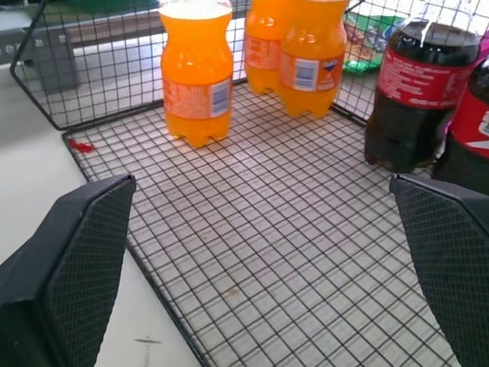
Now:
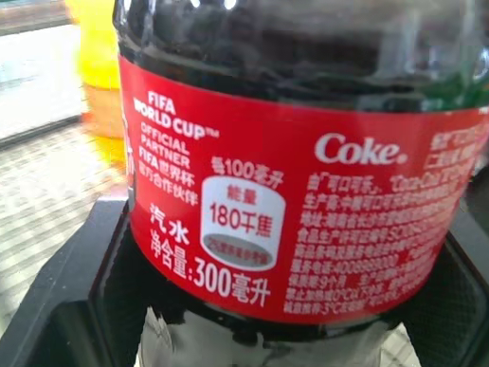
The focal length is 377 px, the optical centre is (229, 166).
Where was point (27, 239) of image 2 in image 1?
hidden
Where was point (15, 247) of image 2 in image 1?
hidden
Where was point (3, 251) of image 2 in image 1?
hidden
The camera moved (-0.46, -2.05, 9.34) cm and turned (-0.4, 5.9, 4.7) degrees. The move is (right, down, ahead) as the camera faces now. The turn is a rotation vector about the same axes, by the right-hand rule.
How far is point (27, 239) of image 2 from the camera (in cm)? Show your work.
Match in image 1: hidden, so can't triangulate
Estimated depth ≈ 20.8 cm
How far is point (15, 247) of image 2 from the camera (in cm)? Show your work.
Match in image 1: hidden, so can't triangulate
Estimated depth ≈ 20.3 cm
